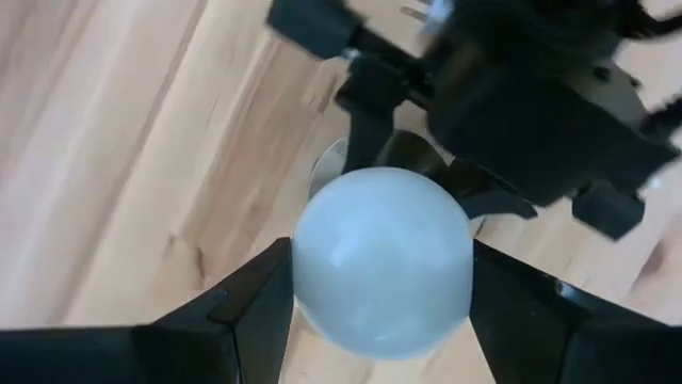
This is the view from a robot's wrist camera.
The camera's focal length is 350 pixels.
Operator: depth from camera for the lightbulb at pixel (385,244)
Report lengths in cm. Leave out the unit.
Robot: 8.8
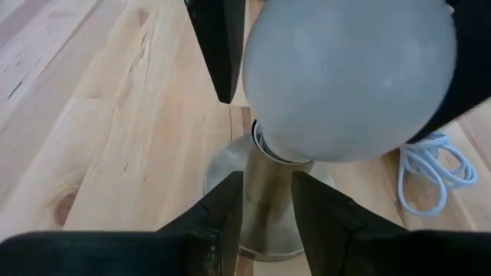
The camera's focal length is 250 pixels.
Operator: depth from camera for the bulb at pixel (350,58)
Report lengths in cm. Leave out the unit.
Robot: 6.0
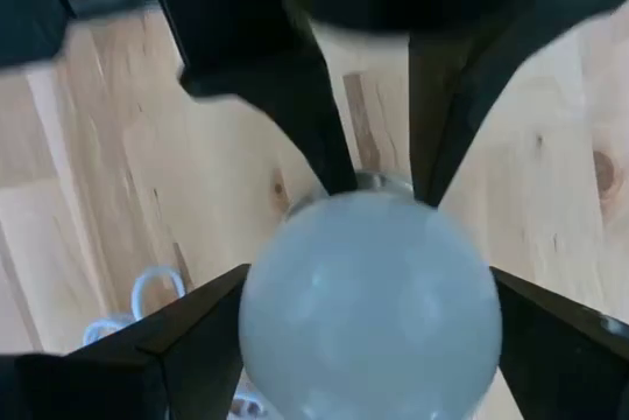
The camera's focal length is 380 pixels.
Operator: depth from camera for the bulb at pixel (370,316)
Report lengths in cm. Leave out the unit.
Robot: 7.4
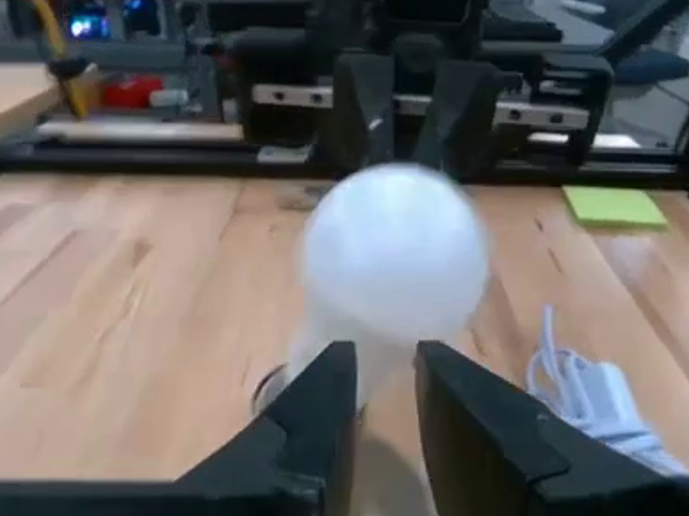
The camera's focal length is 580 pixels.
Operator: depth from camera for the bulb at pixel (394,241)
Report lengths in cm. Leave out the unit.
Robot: 16.3
